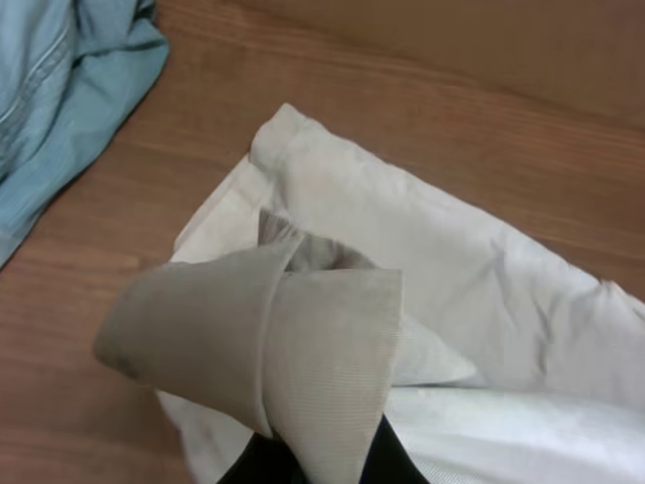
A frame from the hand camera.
Question: Camera-to-surface at 516,231 range? Round it.
Answer: 39 centimetres

Question: What distance separates the surface at 559,163 from the surface at 32,148? Round it.
Answer: 46 centimetres

Question: camera to the surface at 32,148 distance pls
Round it.
Answer: 30 centimetres

Question: If I'm looking through this camera, how far away is the surface at 492,280? Round it.
Answer: 37 centimetres

Question: Depth estimate for the surface at 559,163, please. Round it.
Answer: 43 centimetres

Question: I'd like the distance from the camera to the surface at 550,346. Round it.
Answer: 36 centimetres

Question: If I'm looking through this camera, how far away is the surface at 215,190? Round it.
Answer: 35 centimetres

